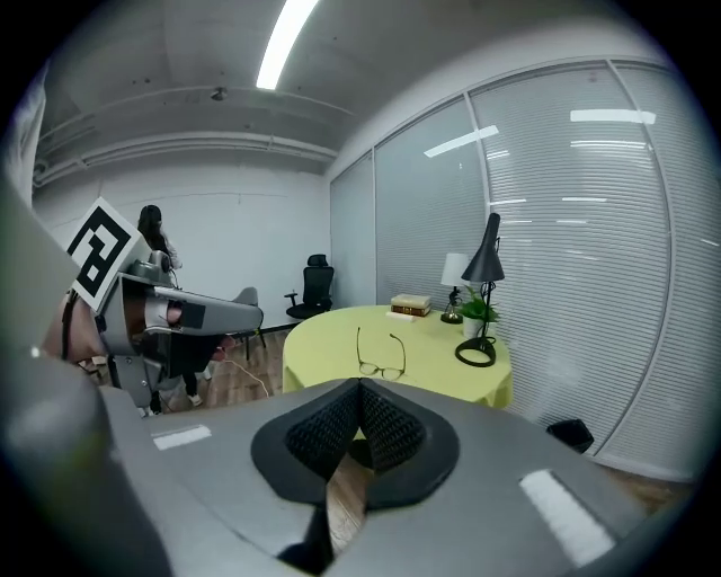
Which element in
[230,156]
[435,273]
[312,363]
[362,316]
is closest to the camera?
[312,363]

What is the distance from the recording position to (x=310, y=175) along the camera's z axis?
98.08 inches

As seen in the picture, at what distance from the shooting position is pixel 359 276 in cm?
210.8

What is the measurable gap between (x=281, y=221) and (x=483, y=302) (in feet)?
8.846

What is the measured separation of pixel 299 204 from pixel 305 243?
2.154ft

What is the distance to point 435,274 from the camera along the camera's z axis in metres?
1.260

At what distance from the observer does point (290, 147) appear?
6.147 feet

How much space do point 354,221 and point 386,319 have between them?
156.2 centimetres

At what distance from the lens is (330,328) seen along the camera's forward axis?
0.850 metres

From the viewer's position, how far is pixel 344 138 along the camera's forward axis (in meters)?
2.048

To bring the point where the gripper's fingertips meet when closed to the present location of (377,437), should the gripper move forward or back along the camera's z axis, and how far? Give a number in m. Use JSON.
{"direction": "back", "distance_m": 0.030}

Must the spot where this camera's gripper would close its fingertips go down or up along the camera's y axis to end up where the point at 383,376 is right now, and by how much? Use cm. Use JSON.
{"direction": "down", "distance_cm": 19.7}

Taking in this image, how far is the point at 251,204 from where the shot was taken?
2098 millimetres

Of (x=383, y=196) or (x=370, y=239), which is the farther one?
(x=370, y=239)

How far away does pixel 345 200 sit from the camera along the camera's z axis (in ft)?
7.248

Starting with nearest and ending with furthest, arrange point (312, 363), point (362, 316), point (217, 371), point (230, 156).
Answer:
point (312, 363) < point (362, 316) < point (217, 371) < point (230, 156)

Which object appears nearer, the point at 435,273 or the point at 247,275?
the point at 435,273

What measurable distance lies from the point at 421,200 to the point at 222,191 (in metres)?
2.644

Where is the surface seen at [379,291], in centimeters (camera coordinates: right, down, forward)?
(20.1, 0.5, 183.8)

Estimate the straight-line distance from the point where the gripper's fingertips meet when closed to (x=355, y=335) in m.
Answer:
0.679

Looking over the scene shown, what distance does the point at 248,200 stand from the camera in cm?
205.9

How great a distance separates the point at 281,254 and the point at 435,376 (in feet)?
8.455

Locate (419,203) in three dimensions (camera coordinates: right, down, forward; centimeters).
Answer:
(49.3, -73.1, 128.4)

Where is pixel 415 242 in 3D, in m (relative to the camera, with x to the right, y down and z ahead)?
(0.464, -0.410, 1.380)

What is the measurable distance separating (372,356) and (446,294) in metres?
0.884

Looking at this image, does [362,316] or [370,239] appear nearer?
[362,316]

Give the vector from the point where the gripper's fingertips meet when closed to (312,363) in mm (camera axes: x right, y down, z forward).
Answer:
(-156, 193, 432)
